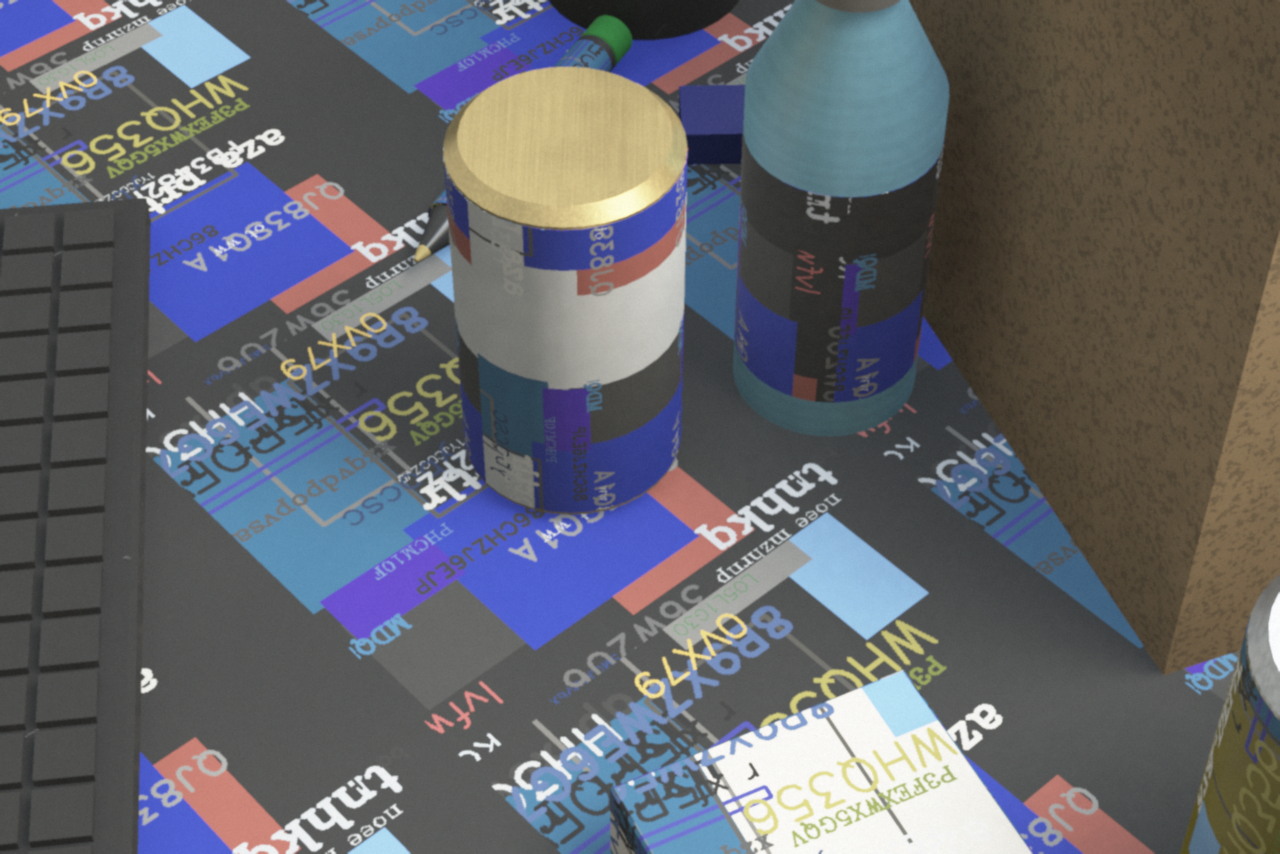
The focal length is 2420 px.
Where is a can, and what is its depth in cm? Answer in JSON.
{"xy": [568, 286], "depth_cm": 64.9}
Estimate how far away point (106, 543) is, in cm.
69.6
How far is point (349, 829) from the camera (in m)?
0.646
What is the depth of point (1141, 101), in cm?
60.5
